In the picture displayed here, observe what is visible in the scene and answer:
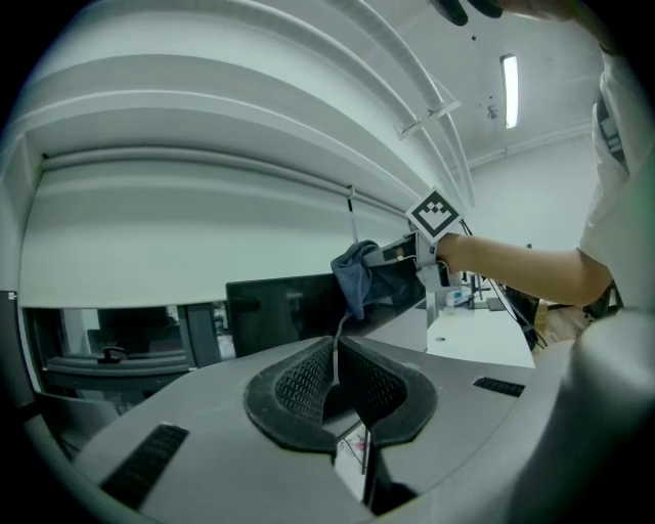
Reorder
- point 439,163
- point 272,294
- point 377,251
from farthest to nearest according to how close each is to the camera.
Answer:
point 439,163
point 377,251
point 272,294

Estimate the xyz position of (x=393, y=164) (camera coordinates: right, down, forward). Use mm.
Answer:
(482, -759, 1048)

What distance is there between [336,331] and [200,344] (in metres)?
0.535

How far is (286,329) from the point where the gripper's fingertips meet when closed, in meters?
0.118

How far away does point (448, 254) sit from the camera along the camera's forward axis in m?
0.221

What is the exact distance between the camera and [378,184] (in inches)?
39.65

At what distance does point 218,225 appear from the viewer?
0.507m

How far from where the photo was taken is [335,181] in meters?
0.916

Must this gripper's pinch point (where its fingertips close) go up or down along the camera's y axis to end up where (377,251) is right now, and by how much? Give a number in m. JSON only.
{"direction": "up", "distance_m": 0.072}

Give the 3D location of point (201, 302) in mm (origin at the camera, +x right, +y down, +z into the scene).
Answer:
(-453, 143, 434)

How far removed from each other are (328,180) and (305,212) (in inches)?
11.48

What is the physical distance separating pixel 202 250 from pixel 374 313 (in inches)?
23.33

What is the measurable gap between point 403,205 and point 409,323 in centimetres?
130.5

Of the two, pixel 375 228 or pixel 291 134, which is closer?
pixel 291 134

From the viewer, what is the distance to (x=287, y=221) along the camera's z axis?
27.59 inches

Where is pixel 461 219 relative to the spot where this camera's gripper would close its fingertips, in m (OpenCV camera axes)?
(0.183, -0.115, 0.076)

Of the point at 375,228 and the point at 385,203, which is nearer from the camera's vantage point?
the point at 375,228

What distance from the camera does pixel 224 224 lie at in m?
0.523

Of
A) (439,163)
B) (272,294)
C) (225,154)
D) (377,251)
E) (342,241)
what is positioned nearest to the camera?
(272,294)

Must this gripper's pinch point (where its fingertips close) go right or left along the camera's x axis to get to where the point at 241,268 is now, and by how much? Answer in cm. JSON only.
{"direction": "left", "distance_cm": 35.3}

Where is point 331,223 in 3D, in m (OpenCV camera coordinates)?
(-0.004, -0.217, 0.875)

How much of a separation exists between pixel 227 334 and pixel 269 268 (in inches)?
12.36

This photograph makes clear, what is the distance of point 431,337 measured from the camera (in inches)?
31.72

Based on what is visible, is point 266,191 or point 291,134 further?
point 266,191

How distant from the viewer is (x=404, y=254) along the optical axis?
0.813 feet

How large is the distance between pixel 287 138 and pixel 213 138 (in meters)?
0.307

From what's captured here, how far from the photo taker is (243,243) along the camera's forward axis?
0.560m
